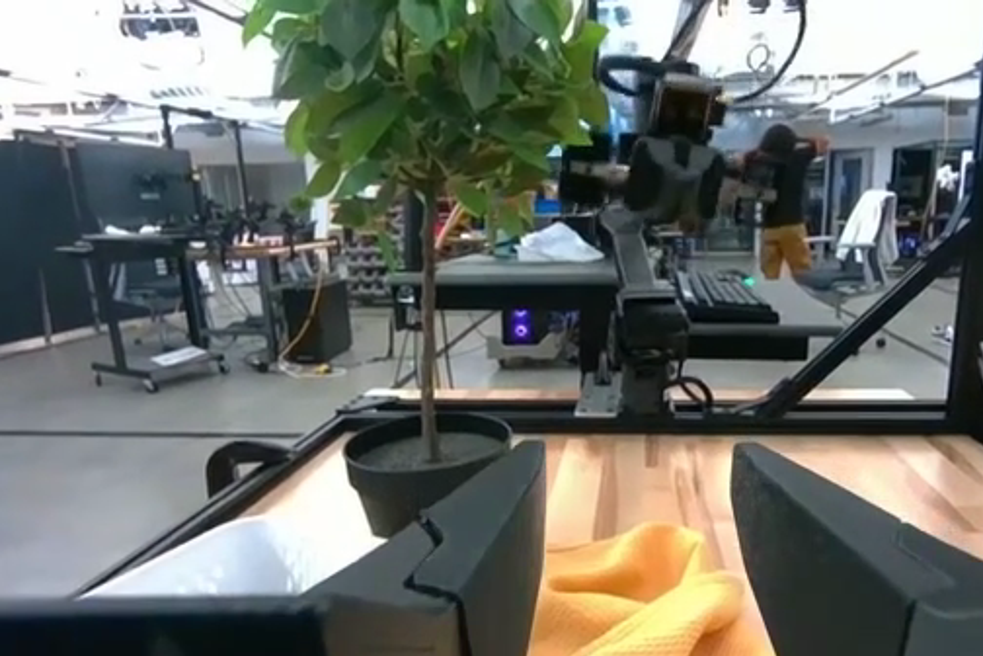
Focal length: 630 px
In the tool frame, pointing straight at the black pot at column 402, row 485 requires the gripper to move down.
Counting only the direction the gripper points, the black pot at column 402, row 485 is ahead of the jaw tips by 11.3 inches.
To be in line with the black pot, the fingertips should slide 5.4 inches to the left.
